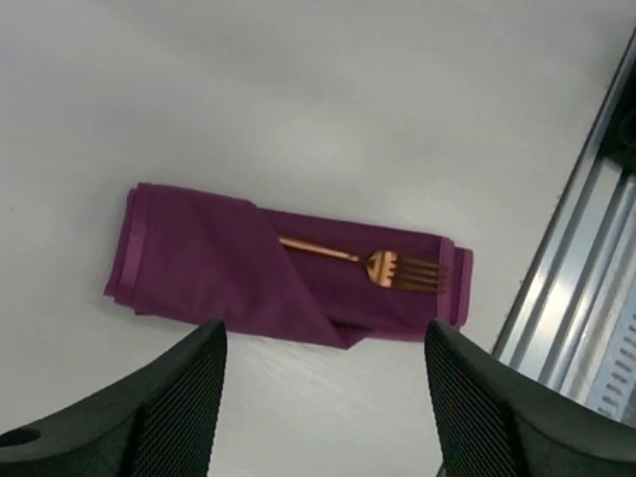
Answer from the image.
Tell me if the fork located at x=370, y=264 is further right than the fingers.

yep

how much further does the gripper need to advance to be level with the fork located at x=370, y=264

roughly 17.9 cm

